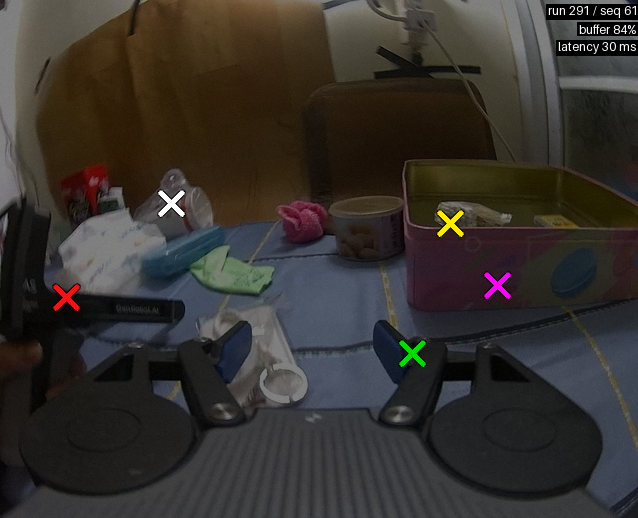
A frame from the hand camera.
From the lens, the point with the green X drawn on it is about 93mm away.
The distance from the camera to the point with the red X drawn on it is 139mm.
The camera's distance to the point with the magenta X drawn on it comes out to 194mm.
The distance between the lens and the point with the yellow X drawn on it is 322mm.
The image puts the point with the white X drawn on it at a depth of 500mm.
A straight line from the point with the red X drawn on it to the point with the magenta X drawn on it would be 302mm long.
